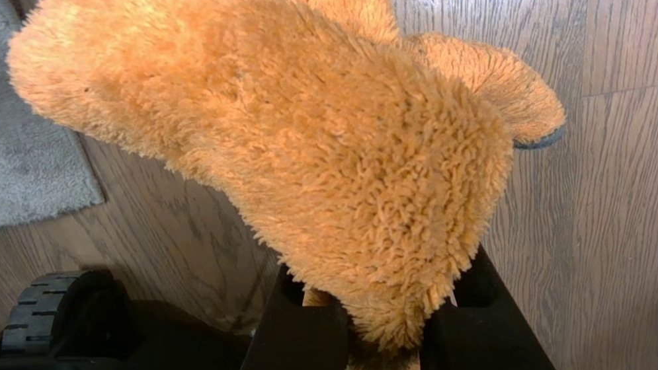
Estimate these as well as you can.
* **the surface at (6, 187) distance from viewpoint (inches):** 18.2
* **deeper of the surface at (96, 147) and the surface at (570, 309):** surface at (570, 309)
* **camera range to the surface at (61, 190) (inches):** 18.4
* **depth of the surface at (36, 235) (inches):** 20.3
